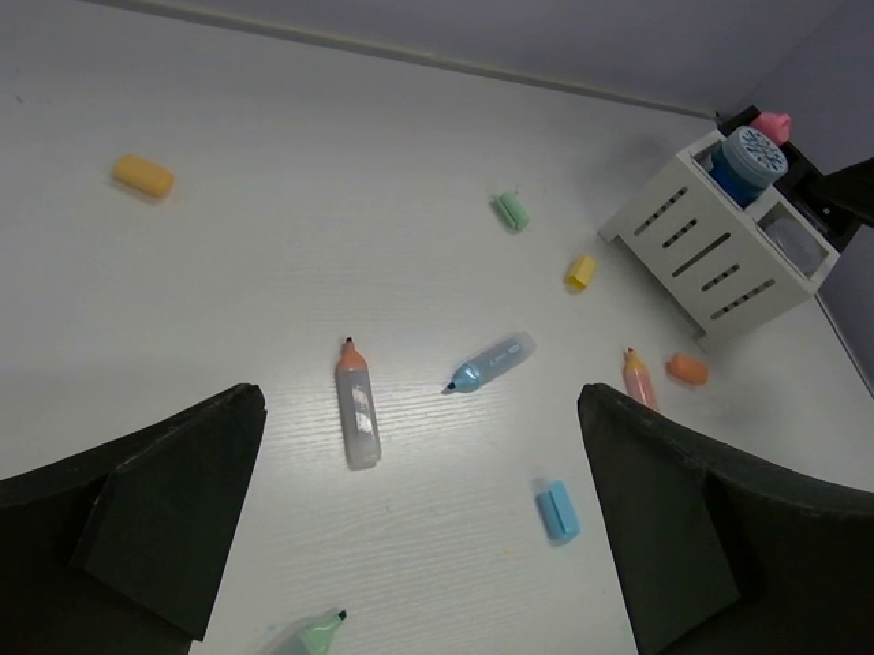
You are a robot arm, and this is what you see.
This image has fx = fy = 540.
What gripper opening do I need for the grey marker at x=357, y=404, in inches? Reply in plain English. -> The grey marker at x=357, y=404 is roughly 1.0 in across.
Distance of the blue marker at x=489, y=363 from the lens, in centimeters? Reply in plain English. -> The blue marker at x=489, y=363 lies at roughly 46.9 cm from the camera.
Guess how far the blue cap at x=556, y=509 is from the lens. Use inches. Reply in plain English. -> In this image, the depth of the blue cap at x=556, y=509 is roughly 16.8 in.
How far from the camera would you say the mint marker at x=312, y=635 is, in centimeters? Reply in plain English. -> The depth of the mint marker at x=312, y=635 is 33.2 cm.
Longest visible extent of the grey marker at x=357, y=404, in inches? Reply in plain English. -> The object referred to as the grey marker at x=357, y=404 is roughly 4.1 in long.
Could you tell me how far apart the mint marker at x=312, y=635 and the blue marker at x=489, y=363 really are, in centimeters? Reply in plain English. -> distance from the mint marker at x=312, y=635 to the blue marker at x=489, y=363 is roughly 24.6 cm
